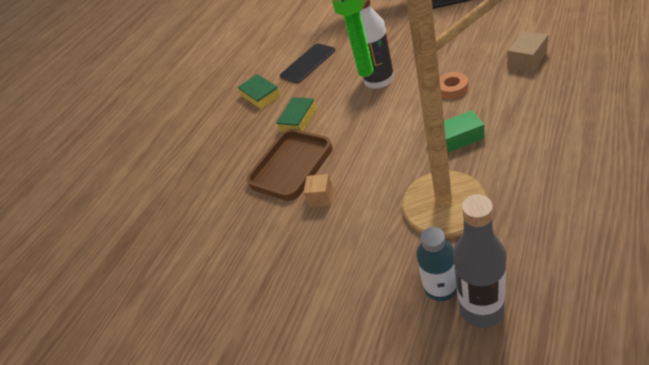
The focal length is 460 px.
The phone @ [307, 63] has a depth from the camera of 116.8 cm.
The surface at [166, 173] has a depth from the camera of 103.6 cm.
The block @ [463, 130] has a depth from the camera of 83.3 cm.
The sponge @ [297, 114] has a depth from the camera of 100.1 cm.
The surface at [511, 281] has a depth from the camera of 66.1 cm.
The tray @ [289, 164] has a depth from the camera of 94.4 cm.
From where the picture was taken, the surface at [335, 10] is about 51.7 cm away.
